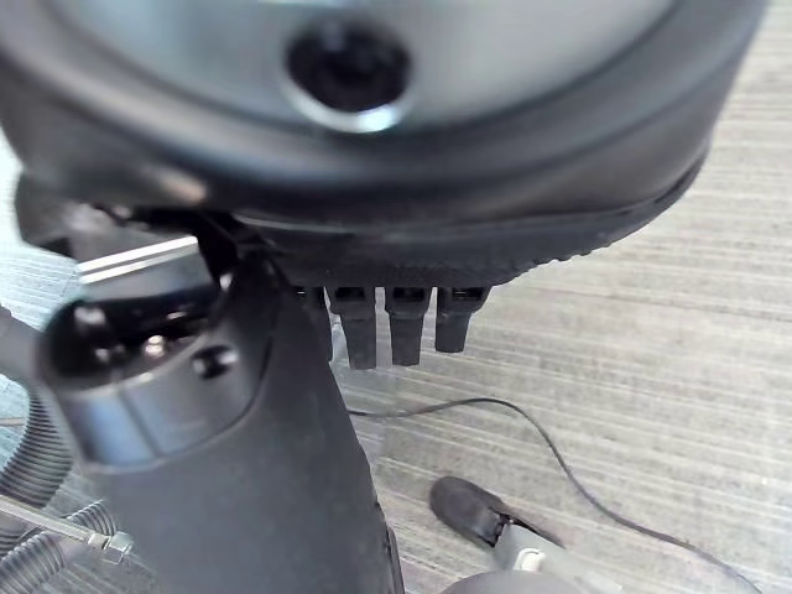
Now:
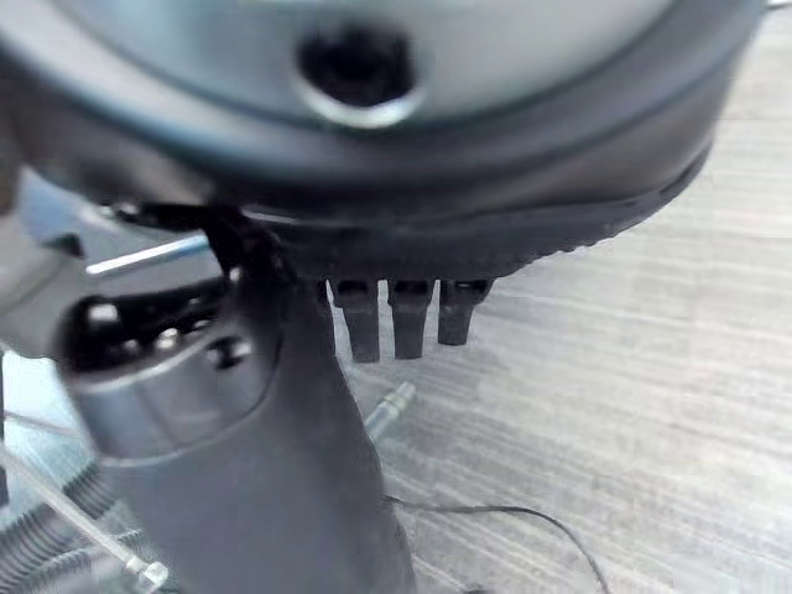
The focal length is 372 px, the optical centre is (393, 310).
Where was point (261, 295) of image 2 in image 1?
on the gripper
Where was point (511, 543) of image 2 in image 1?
[473, 430]
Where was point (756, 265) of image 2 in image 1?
hidden
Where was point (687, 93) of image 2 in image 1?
on the gripper
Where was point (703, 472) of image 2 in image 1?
[638, 335]
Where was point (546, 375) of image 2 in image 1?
hidden
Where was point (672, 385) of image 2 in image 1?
[609, 258]
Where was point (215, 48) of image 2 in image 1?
moved
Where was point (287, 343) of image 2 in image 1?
on the gripper
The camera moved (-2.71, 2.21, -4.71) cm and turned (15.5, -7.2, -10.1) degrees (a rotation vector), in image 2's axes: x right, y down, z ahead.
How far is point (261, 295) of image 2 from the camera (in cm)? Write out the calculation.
Same point in image 1: it moves with the camera, so can't triangulate
Depth by eye ~ 5.4 cm
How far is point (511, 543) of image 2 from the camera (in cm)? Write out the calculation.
Same point in image 1: (473, 430)
Lens distortion: small
With the camera's turn undone = (473, 430) rotated by (-15.5, 7.2, 10.1) degrees = (503, 582)
Parallax in y = 582 - 543 = 39 px
Pixels from centre = 582 - 310 = 272 px
Depth = (focal length * move down - pixels from centre * move ahead) / parallax = (372 * 2.21 - 272 * (-4.71)) / 39 = (822.12 - (-1281.12)) / 39 = 2103.24 / 39 = 53.9 cm
